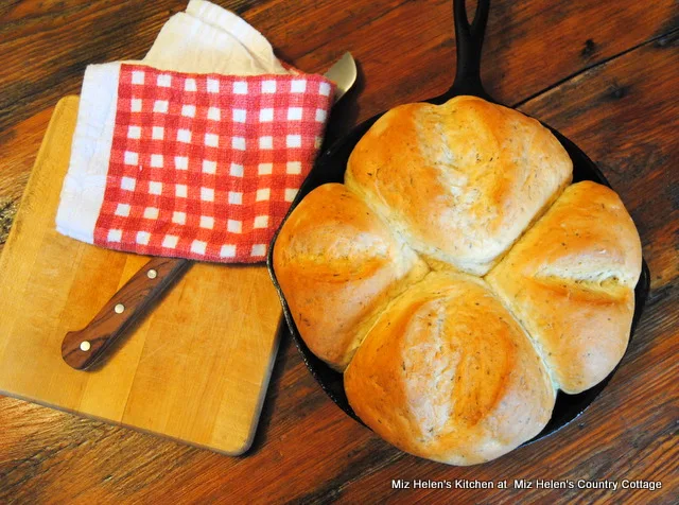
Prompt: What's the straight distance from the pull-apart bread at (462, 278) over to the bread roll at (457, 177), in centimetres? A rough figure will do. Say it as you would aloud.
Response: Seven centimetres

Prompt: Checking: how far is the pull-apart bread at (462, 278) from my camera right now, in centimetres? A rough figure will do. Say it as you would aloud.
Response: Fifty-five centimetres

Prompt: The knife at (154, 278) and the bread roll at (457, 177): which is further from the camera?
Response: The knife

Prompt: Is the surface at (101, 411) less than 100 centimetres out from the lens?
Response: Yes

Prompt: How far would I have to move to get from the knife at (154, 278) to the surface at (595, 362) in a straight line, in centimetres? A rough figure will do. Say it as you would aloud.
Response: Thirty-six centimetres

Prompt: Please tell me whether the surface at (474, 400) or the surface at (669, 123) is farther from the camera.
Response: The surface at (669, 123)

